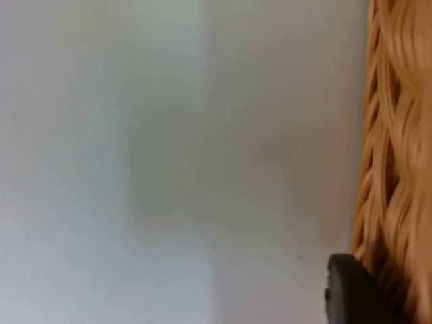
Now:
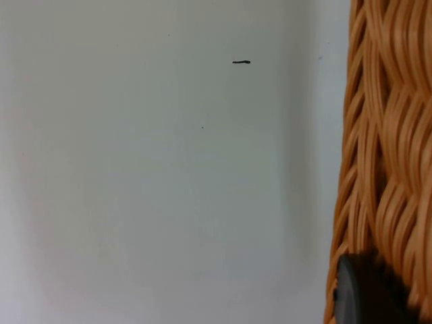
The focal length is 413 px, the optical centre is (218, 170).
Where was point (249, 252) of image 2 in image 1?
out of view
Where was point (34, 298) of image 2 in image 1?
out of view
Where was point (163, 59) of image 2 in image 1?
out of view
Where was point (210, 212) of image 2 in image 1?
out of view
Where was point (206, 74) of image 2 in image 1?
out of view
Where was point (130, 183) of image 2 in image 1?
out of view
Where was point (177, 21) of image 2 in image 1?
out of view
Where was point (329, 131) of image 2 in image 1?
out of view
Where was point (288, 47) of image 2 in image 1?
out of view
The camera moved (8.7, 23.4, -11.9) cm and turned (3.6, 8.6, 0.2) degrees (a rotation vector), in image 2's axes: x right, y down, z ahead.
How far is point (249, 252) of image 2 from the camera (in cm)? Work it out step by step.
Match in image 1: out of view, so can't triangulate
Estimated depth ≈ 33.7 cm
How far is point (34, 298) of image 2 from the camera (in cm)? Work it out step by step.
Match in image 1: out of view, so can't triangulate
Estimated depth ≈ 28.5 cm
